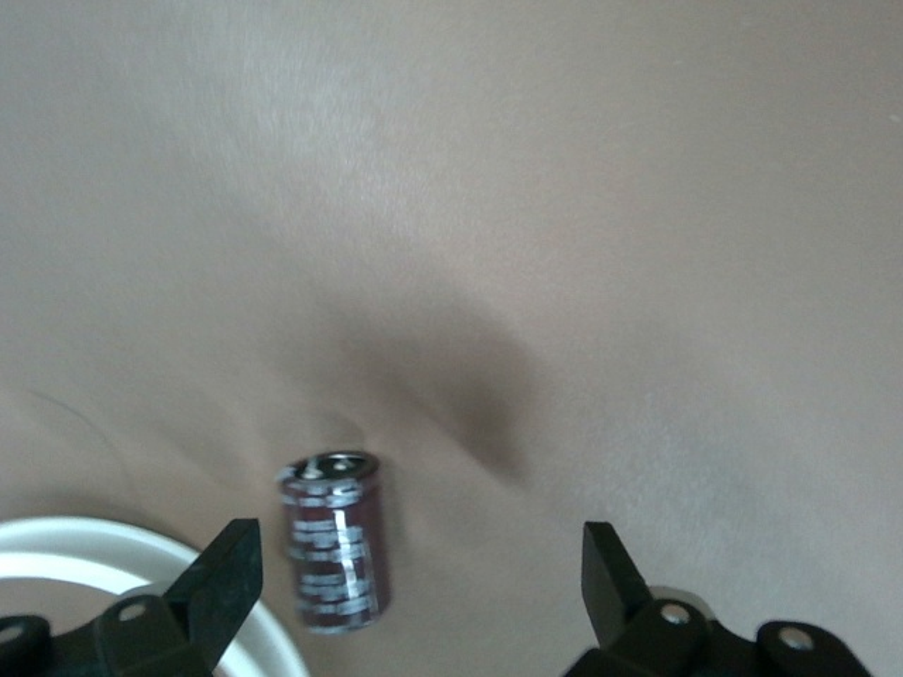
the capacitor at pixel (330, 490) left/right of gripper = left
